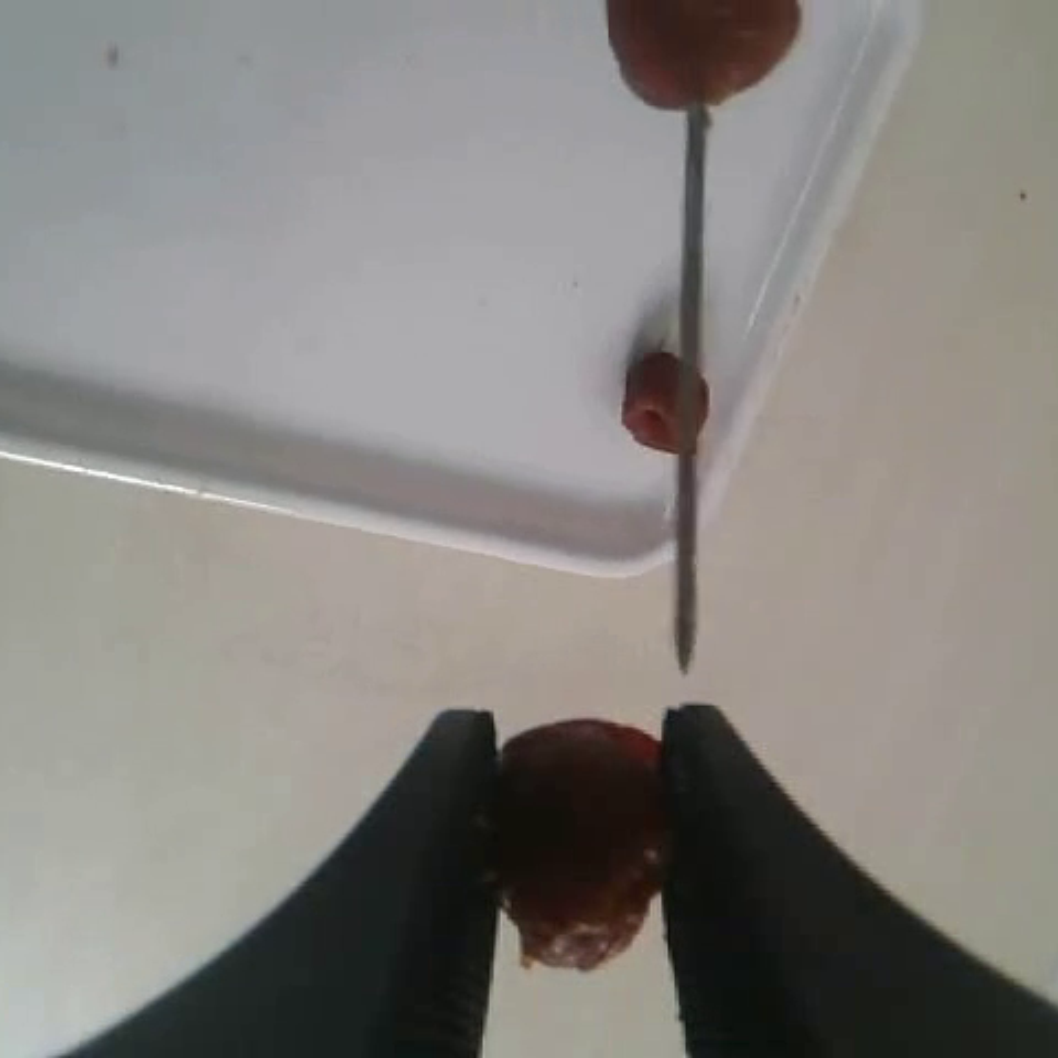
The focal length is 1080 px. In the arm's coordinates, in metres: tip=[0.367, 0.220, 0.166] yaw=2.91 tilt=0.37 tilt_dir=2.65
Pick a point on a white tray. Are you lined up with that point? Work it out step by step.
White tray: at (320, 258)
Where the gripper would land: (583, 790)
Offset right in the image: about 0.002 m
Offset up in the image: about 0.016 m
Image right, in the arm's axes = (cos(yaw), sin(yaw)) = (cos(2.91), sin(2.91)) = (-0.973, 0.230)
Image up, in the arm's axes = (-sin(yaw), cos(yaw)) = (-0.230, -0.973)
Move = offset right * image right + offset up * image up = 0.002 * (-0.973, 0.230) + 0.016 * (-0.230, -0.973) = (-0.006, -0.015) m
New position = tip + move = (0.367, 0.220) + (-0.006, -0.015) = (0.361, 0.205) m
Length of the move = sqrt((-0.006)^2 + (-0.015)^2) = 0.016 m
Lined up (within 0.02 m)? 0.016 < 0.02, so yes
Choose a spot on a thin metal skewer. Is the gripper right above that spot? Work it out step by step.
Thin metal skewer: at (688, 556)
Where the gripper would land: (583, 790)
Offset right in the image: about 0.109 m
Offset up in the image: about -0.085 m (measured parallel to the ground, though from here the point appears above the landing spot)
Image right, in the arm's axes = (cos(yaw), sin(yaw)) = (cos(2.91), sin(2.91)) = (-0.973, 0.230)
Image up, in the arm's axes = (-sin(yaw), cos(yaw)) = (-0.230, -0.973)
Move = offset right * image right + offset up * image up = 0.109 * (-0.973, 0.230) + (-0.085) * (-0.230, -0.973) = (-0.087, 0.108) m
New position = tip + move = (0.367, 0.220) + (-0.087, 0.108) = (0.280, 0.328) m
Length of the move = sqrt((-0.087)^2 + 0.108^2) = 0.139 m
Lined up (within 0.02 m)? 0.139 >= 0.02, so no
